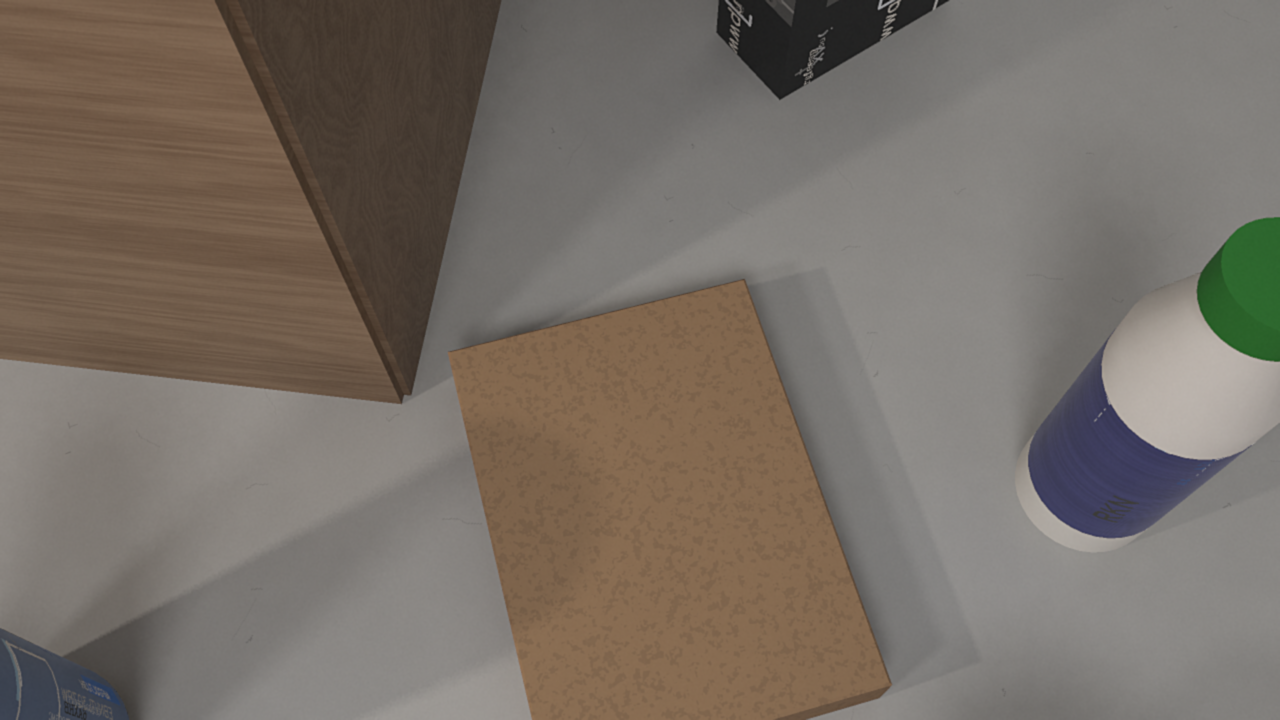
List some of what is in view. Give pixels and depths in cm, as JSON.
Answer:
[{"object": "bottle", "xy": [1162, 401], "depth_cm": 28.8}]

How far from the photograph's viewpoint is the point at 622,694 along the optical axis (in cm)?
33.2

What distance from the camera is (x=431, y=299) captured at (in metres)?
0.41

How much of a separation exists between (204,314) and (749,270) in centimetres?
18.2

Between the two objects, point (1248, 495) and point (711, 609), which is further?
point (1248, 495)

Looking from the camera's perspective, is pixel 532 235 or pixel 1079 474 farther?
pixel 532 235

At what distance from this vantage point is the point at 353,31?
0.30 m

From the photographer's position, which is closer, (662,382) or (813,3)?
(662,382)

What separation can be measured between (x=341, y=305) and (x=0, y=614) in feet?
0.49

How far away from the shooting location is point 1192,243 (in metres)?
0.42

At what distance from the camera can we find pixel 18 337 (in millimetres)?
386

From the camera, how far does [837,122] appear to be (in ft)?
1.47

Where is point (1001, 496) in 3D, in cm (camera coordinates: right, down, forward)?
(11.7, 4.4, 38.1)

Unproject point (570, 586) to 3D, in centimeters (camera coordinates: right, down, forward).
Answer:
(-2.0, 6.6, 34.6)

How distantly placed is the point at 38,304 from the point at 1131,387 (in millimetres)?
314

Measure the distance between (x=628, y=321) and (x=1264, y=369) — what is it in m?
0.19

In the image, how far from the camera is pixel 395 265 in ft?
1.18

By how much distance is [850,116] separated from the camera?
0.45 m
